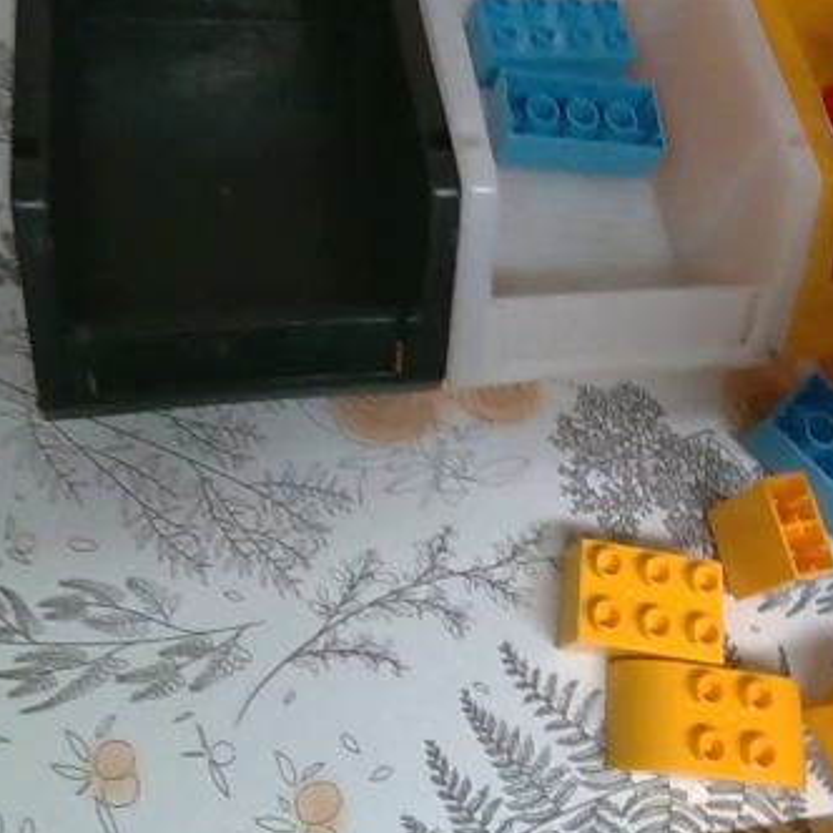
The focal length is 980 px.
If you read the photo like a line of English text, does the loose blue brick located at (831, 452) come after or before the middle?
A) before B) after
B
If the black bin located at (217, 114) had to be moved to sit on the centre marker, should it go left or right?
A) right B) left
A
